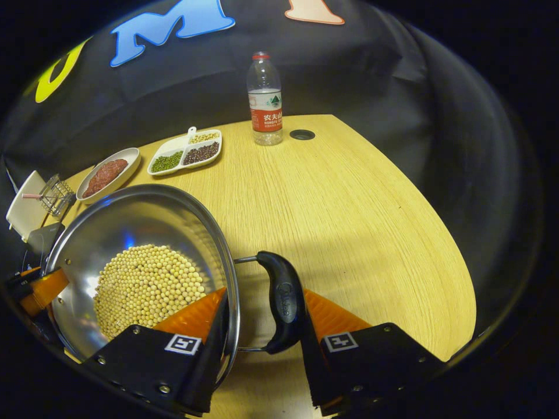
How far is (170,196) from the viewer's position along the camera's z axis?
163 mm

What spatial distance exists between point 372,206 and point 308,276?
0.446 feet

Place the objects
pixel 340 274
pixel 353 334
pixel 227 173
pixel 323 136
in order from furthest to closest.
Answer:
1. pixel 323 136
2. pixel 227 173
3. pixel 340 274
4. pixel 353 334

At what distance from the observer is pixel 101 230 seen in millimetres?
168

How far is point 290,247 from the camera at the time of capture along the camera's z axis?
0.196 meters

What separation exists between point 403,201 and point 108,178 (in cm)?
59.2

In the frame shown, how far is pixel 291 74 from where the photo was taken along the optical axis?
36.6cm

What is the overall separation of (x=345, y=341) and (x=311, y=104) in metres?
0.566

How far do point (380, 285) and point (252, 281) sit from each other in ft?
0.433

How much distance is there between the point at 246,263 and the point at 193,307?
92 millimetres

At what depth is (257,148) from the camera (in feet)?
1.134

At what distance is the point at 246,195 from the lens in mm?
257

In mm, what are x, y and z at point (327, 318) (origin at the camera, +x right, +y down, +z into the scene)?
(30, 71, 90)

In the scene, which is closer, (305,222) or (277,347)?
(277,347)

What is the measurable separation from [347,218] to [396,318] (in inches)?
5.72

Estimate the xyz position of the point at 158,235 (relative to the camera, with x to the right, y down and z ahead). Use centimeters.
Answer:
(-14.8, 3.6, 19.3)

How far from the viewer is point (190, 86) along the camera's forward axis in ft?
1.102

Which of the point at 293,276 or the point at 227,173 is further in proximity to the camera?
the point at 227,173

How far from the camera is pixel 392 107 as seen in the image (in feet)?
1.375

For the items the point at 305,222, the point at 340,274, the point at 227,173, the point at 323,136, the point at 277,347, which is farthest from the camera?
the point at 323,136

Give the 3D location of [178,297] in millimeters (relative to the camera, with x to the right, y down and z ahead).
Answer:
(-101, 103, 151)

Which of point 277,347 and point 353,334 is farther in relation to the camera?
point 277,347

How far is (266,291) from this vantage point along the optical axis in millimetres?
164
